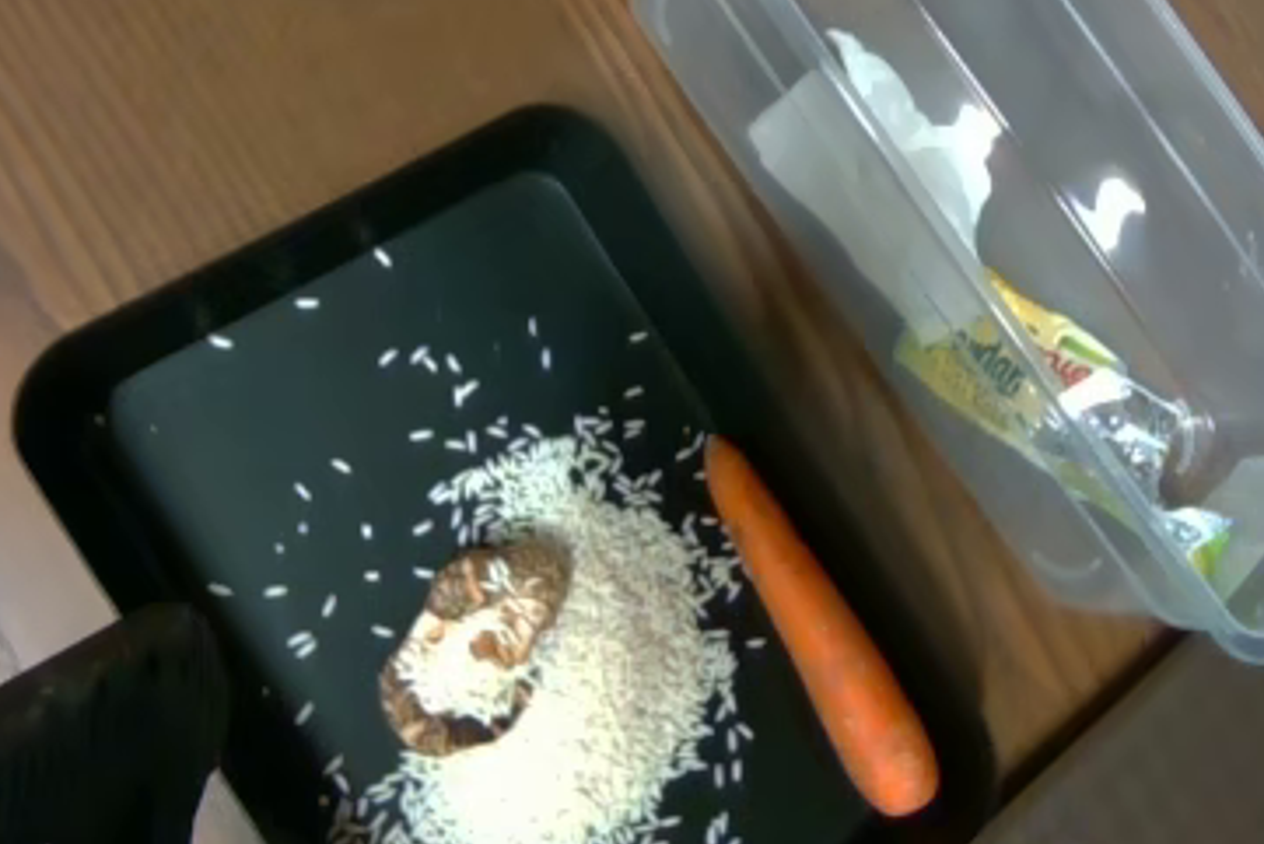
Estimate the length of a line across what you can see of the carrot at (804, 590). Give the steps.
True span: about 13.1 cm
Edges: (730, 445), (916, 811)
Span in pixels = sqrt((916 - 730)^2 + (811 - 445)^2) = 411 px
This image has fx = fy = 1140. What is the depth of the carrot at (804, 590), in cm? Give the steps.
Depth = focal length * true span / span in pixels = 1140 * 13.1 / 411 = 36.3 cm
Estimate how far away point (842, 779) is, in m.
0.386
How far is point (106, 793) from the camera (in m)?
0.079
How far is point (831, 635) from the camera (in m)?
0.371
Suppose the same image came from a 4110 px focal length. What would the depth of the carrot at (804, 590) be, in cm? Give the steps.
Depth = focal length * true span / span in pixels = 4110 * 13.1 / 411 = 131.0 cm
